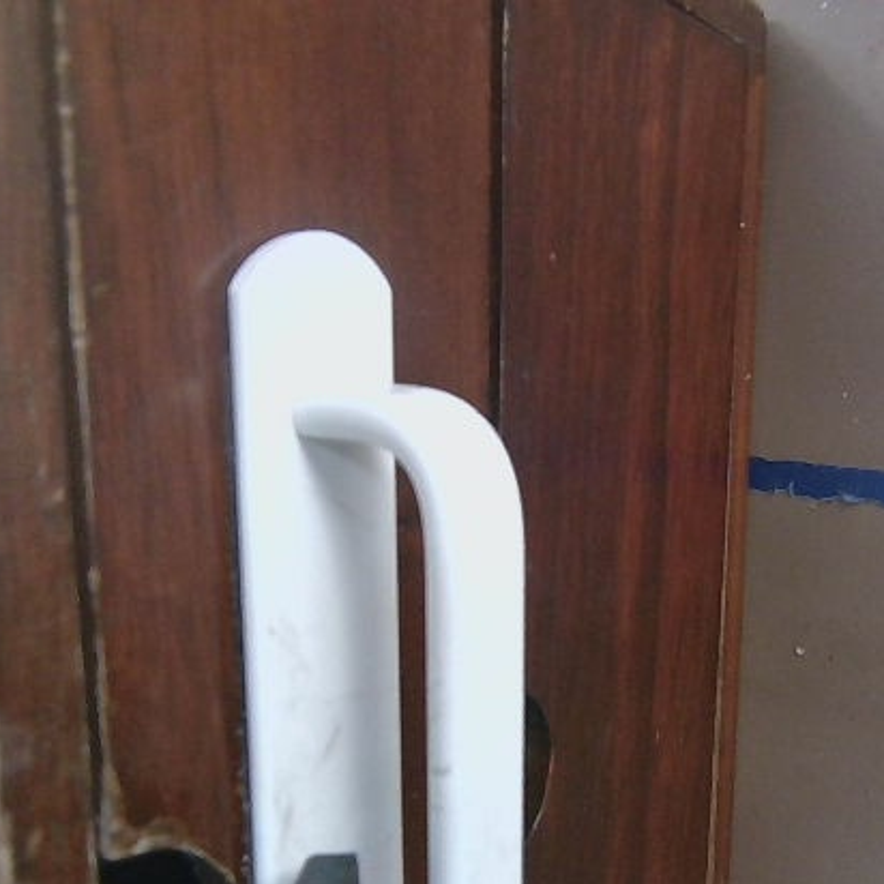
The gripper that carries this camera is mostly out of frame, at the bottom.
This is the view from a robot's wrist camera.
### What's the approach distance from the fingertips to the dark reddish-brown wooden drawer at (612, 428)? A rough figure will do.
6 cm ahead.

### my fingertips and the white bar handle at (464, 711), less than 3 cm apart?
no

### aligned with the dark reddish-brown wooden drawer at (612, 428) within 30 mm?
no

